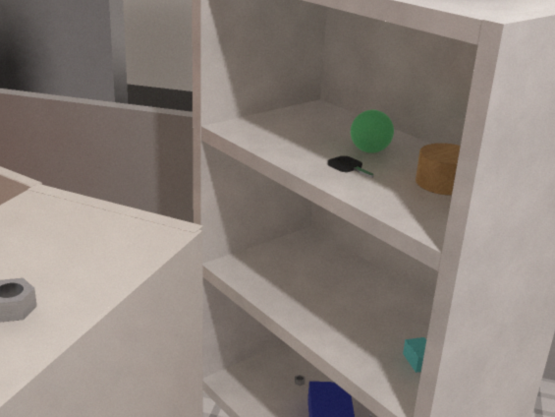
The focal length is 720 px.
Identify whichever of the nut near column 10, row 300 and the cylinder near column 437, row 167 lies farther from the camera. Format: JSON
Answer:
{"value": "cylinder"}
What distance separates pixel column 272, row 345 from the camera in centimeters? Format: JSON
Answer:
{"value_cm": 101.0}
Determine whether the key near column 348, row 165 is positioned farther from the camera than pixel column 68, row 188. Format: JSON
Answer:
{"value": false}
